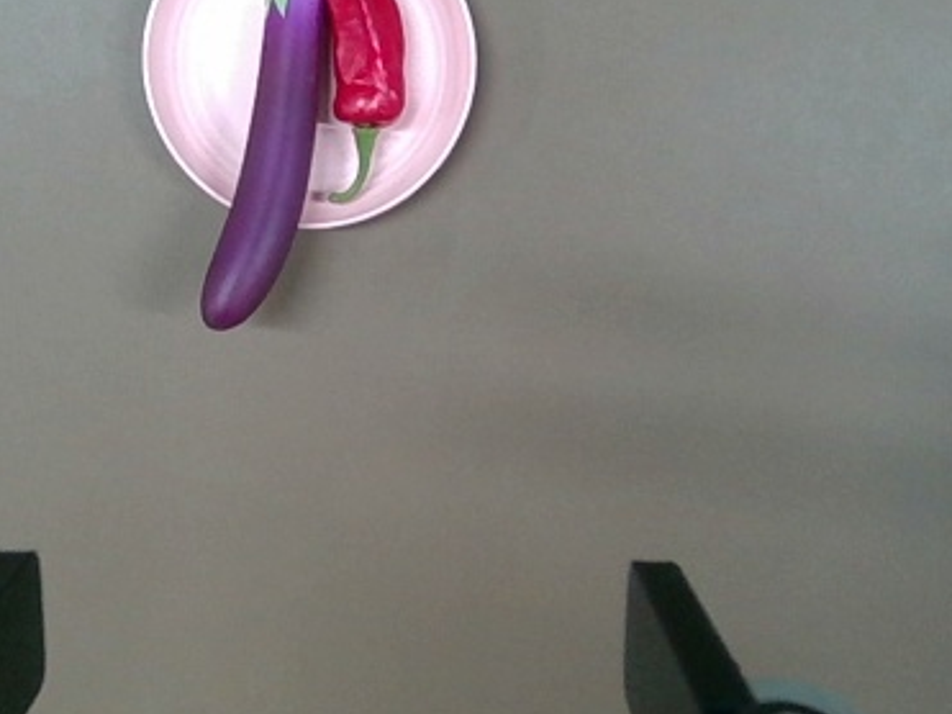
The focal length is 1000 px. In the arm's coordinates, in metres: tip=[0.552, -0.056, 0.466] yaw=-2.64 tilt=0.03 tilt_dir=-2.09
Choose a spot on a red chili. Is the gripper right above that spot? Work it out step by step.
Red chili: at (370, 88)
Spot straight below the gripper: (366, 286)
Offset right in the picture ≈ 0.005 m
Offset up in the picture ≈ 0.120 m
Picture right, in the arm's axes = (cos(yaw), sin(yaw)) = (cos(-2.64), sin(-2.64)) = (-0.877, -0.481)
Picture up, in the arm's axes = (-sin(yaw), cos(yaw)) = (0.481, -0.877)
Move = offset right × picture right + offset up × picture up = 0.005 × (-0.877, -0.481) + 0.120 × (0.481, -0.877) = (0.053, -0.108) m
New position = tip + move = (0.552, -0.056) + (0.053, -0.108) = (0.605, -0.164) m
Distance to move = √(0.053² + (-0.108)²) = 0.120 m
Lined up (within 0.02 m)? 0.120 ≥ 0.02, so no
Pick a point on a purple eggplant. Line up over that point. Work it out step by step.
Purple eggplant: at (263, 224)
Spot straight below the gripper: (366, 286)
Offset right in the picture ≈ -0.056 m
Offset up in the picture ≈ 0.045 m
Picture right, in the arm's axes = (cos(yaw), sin(yaw)) = (cos(-2.64), sin(-2.64)) = (-0.877, -0.481)
Picture up, in the arm's axes = (-sin(yaw), cos(yaw)) = (0.481, -0.877)
Move = offset right × picture right + offset up × picture up = -0.056 × (-0.877, -0.481) + 0.045 × (0.481, -0.877) = (0.071, -0.013) m
New position = tip + move = (0.552, -0.056) + (0.071, -0.013) = (0.623, -0.069) m
Distance to move = √(0.071² + (-0.013)²) = 0.072 m
Lined up already (within 0.02 m)? 0.072 ≥ 0.02, so no
